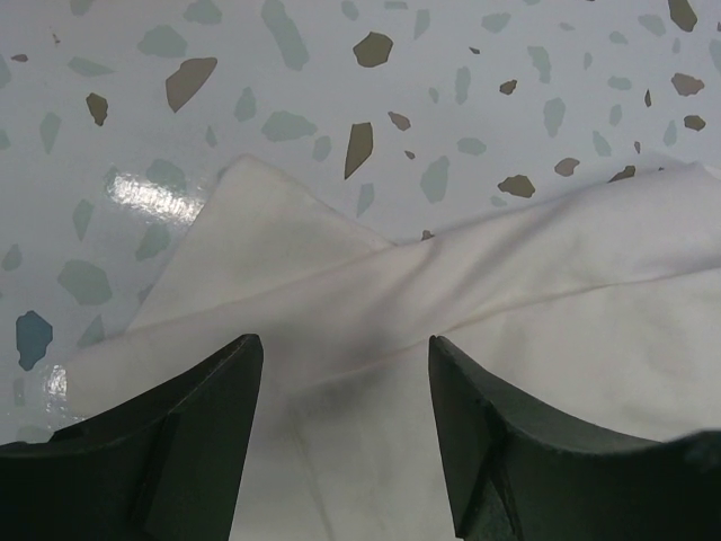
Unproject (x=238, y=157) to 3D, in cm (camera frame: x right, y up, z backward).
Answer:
(-5.3, 4.8, -18.0)

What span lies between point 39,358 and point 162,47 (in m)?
0.130

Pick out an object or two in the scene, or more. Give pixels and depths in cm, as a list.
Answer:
- white t-shirt [506, 293]: 20.2 cm
- speckled table [338, 69]: 19.0 cm

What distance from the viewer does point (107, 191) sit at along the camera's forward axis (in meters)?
0.169

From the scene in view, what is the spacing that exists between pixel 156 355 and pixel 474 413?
134 mm

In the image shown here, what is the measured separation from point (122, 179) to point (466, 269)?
0.149 m

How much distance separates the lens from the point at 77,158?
167 mm

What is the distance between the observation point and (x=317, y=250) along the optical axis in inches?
7.34

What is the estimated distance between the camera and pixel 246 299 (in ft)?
0.590

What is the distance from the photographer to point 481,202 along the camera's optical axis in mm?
204

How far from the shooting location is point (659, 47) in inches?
8.96

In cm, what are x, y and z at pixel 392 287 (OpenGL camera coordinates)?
(1.1, -0.6, -19.3)

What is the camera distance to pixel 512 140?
20.8 cm

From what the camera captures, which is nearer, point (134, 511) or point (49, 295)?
point (134, 511)

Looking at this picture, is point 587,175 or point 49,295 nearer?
point 49,295

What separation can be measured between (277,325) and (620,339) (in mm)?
146

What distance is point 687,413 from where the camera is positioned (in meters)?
0.190
